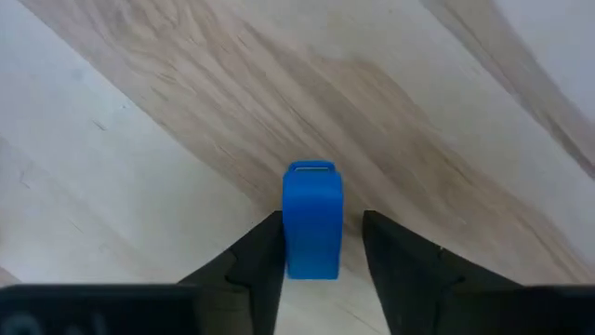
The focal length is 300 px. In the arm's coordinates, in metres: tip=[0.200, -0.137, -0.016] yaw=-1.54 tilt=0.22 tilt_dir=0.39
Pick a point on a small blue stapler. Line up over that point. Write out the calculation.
Small blue stapler: at (312, 219)
Where the gripper would land: (327, 222)
Offset right in the picture ≈ -0.005 m
Offset up in the picture ≈ 0.008 m
Picture right, in the arm's axes = (cos(yaw), sin(yaw)) = (cos(-1.54), sin(-1.54)) = (0.031, -1.000)
Picture up, in the arm's axes = (-sin(yaw), cos(yaw)) = (1.000, 0.031)
Move = offset right × picture right + offset up × picture up = -0.005 × (0.031, -1.000) + 0.008 × (1.000, 0.031) = (0.008, 0.005) m
Target = tip + move = (0.200, -0.137) + (0.008, 0.005) = (0.208, -0.132) m
Distance to move = √(0.008² + 0.005²) = 0.009 m
Lined up already (within 0.02 m)? 0.009 < 0.02, so yes
